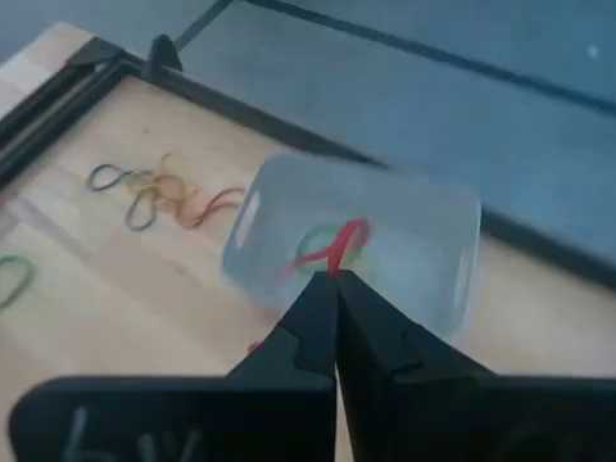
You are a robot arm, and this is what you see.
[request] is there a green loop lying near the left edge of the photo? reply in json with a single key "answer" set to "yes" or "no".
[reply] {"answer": "yes"}
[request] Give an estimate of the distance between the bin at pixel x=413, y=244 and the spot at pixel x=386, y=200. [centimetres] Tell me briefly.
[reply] Estimated: 5.7 cm.
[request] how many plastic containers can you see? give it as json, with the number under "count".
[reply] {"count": 1}
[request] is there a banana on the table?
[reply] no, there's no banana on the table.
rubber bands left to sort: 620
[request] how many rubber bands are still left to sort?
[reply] there are 620 rubber bands left to sort.
